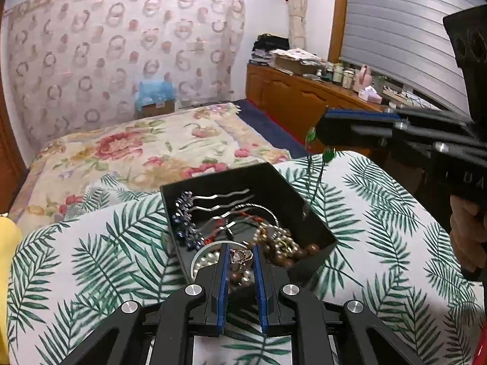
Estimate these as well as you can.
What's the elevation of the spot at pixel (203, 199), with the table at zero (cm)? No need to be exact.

3 cm

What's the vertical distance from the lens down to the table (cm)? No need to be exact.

19 cm

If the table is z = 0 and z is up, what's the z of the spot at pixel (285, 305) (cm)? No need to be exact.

11 cm

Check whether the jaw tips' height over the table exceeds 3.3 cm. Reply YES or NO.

YES

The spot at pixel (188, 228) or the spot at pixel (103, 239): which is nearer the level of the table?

the spot at pixel (103, 239)

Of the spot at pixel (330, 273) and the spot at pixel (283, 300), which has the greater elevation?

the spot at pixel (283, 300)

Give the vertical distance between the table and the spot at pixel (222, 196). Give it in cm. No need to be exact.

3 cm

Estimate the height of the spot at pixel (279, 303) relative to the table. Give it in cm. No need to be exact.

11 cm

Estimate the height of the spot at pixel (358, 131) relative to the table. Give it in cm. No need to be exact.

16 cm

